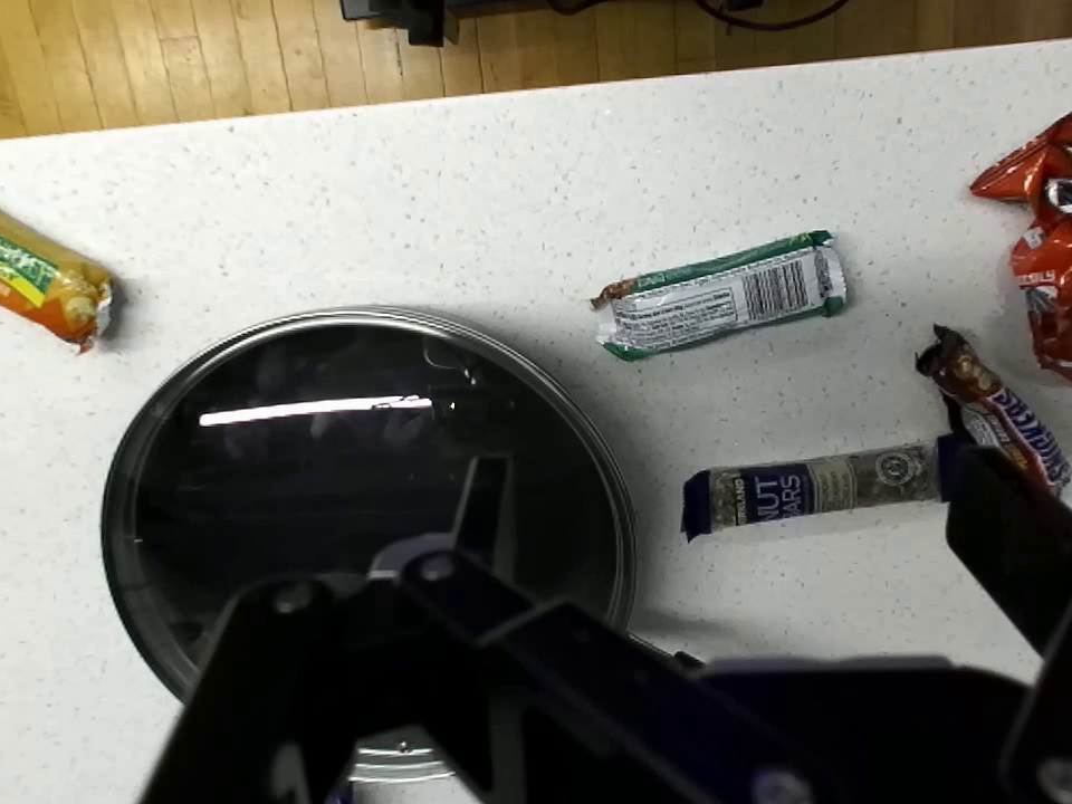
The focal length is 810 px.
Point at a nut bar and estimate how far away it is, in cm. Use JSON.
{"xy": [812, 487], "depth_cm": 46.1}
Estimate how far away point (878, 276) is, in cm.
44.6
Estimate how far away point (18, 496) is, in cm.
48.4
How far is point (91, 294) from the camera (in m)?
0.424
